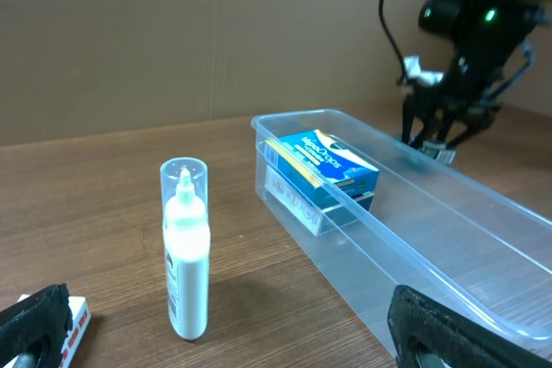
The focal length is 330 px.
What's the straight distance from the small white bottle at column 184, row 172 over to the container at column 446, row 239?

28.1 cm

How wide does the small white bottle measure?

2.9 cm

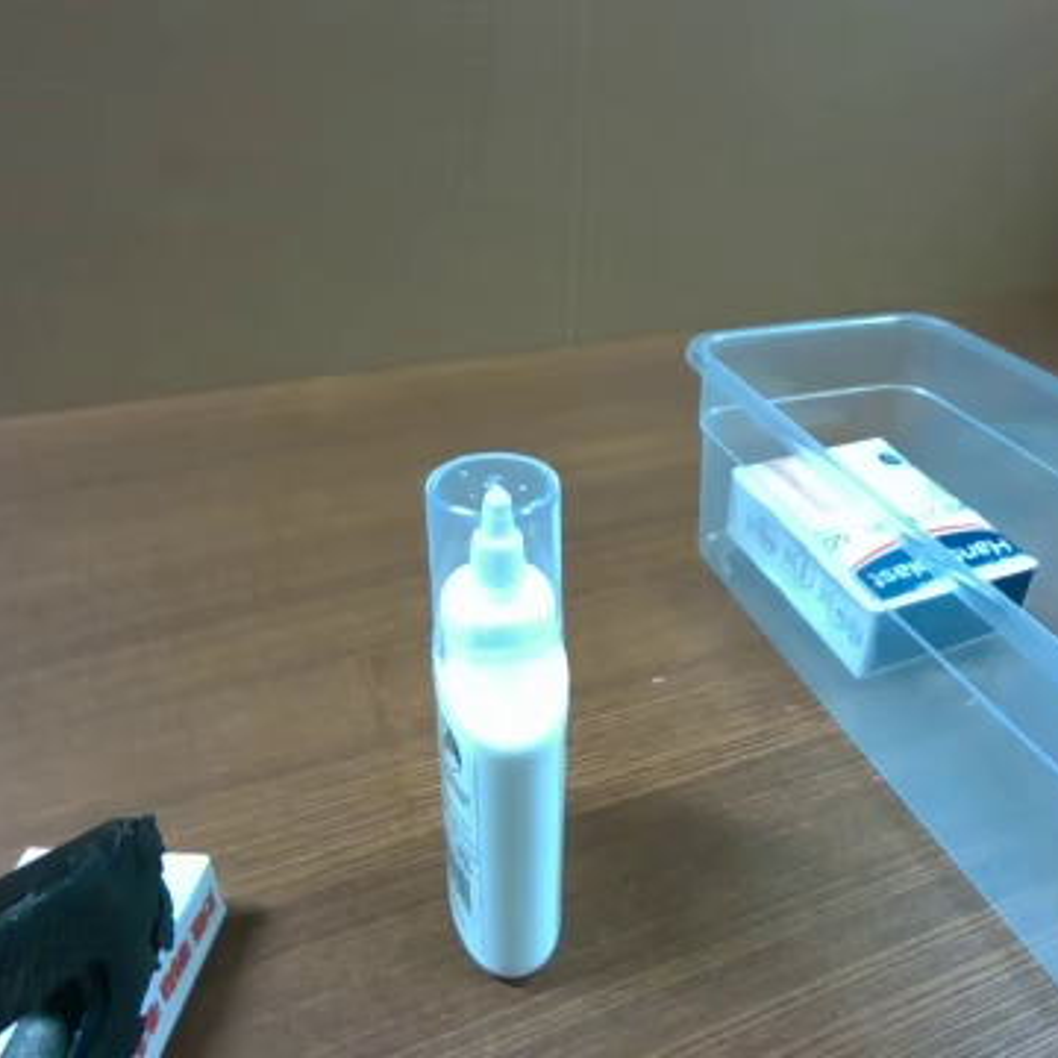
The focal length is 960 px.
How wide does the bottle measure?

2.9 cm

